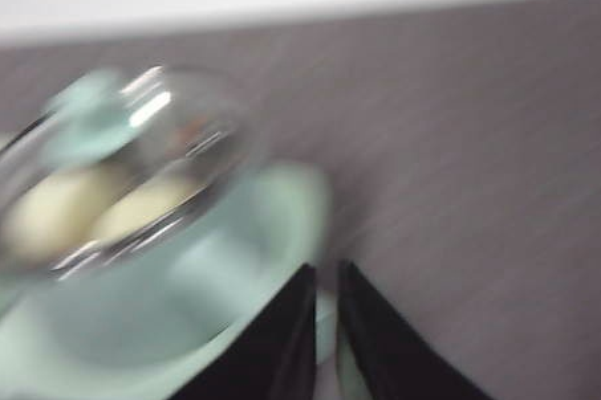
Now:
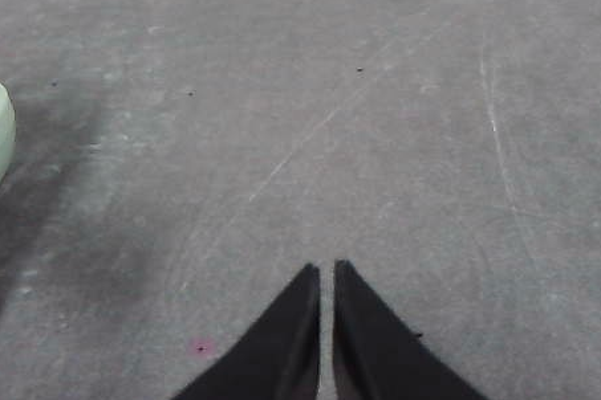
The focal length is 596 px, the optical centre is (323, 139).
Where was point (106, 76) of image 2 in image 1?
[379, 141]
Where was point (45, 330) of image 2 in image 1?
hidden
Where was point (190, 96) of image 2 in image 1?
[452, 165]
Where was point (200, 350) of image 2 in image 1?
out of view
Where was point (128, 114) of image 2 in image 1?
[403, 184]
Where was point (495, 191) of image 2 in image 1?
out of view
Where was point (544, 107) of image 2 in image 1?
out of view
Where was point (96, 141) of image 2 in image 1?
[382, 210]
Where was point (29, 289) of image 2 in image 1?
hidden
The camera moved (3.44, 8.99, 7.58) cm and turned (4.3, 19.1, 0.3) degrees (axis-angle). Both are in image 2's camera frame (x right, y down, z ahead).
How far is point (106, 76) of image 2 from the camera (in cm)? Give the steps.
Same point in image 1: (379, 141)
Lens distortion: small
Corrected for the turn = (379, 141) rotated by (-4.3, -19.1, -0.3) degrees = (177, 187)
Disparity in y = 187 - 76 = 111 px
Pixels from centre = 187 - 139 = 48 px
Depth = (focal length * move down - pixels from centre * move ahead) / disparity = (596 * 8.99 - 48 * 7.58) / 111 = (5358.04 - 363.84) / 111 = 4994.2 / 111 = 45.0 cm
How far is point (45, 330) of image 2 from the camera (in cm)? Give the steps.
Same point in image 1: hidden, so can't triangulate
Estimated depth ~ 25.6 cm
